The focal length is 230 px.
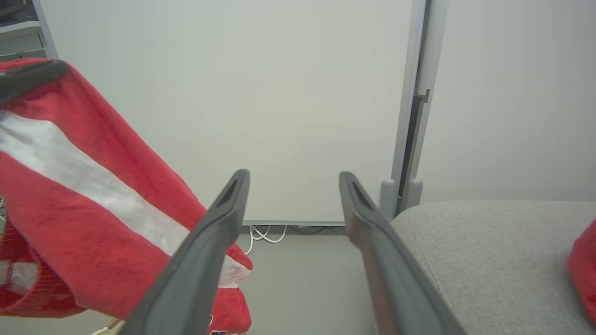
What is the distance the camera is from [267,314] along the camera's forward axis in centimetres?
58.1

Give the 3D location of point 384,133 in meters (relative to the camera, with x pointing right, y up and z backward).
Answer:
(0.245, 0.089, -0.636)

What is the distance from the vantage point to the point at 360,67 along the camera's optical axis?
1.864ft

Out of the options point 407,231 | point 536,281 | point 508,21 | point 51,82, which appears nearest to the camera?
point 51,82

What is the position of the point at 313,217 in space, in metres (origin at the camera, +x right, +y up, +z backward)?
(0.055, -0.181, -0.781)

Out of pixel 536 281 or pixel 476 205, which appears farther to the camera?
pixel 476 205

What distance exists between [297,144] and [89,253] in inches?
21.99

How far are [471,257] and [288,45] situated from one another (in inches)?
21.97

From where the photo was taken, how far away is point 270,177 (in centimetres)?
72.8

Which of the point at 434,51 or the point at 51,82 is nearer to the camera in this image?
the point at 51,82

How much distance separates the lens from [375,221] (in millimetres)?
77

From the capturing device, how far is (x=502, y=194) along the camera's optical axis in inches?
26.78

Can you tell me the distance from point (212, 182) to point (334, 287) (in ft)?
1.637

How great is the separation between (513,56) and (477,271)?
22.05 inches

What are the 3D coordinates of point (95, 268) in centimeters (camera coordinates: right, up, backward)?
(-13.3, -6.8, -14.4)

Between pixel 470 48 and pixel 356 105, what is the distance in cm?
29.1

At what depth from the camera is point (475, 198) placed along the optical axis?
0.696 m

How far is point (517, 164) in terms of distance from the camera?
24.95 inches

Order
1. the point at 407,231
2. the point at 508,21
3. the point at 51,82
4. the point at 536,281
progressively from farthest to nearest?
the point at 508,21
the point at 407,231
the point at 536,281
the point at 51,82

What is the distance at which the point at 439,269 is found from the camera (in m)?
0.283

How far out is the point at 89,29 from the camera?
58.1 centimetres

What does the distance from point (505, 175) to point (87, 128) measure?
916mm

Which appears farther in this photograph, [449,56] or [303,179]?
[303,179]
